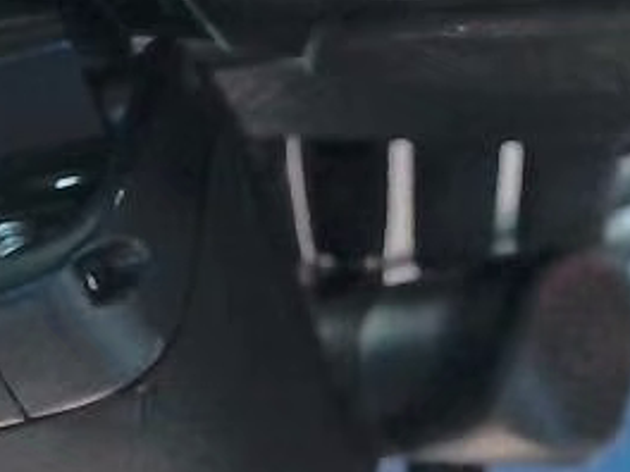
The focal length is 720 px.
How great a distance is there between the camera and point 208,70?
0.066 meters

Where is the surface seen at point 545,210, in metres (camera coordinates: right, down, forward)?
(0.035, -0.004, 0.110)

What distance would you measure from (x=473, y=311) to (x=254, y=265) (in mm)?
49

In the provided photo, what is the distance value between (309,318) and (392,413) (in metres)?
0.039

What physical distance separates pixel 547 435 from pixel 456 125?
46 mm

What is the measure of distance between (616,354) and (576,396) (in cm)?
1.1

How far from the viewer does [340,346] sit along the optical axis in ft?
0.362

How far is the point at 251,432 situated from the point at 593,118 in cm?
4.7

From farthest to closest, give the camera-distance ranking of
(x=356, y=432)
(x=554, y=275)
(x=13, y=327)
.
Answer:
(x=554, y=275) → (x=356, y=432) → (x=13, y=327)

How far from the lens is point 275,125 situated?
0.270 ft

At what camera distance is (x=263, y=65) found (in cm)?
6.7

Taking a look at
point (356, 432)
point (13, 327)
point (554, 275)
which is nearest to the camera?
point (13, 327)

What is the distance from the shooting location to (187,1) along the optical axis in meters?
0.059

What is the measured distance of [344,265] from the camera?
14.0 cm

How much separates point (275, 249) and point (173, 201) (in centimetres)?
1.2

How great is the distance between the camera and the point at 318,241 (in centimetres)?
14.1

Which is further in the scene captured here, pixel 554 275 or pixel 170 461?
pixel 554 275

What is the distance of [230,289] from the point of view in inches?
2.44

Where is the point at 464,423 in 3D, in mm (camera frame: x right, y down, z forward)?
(21, 26, 98)

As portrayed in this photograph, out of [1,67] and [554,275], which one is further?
[554,275]

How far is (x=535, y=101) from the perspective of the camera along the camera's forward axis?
2.79 inches

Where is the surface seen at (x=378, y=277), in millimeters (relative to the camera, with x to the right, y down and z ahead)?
(11, 8, 130)
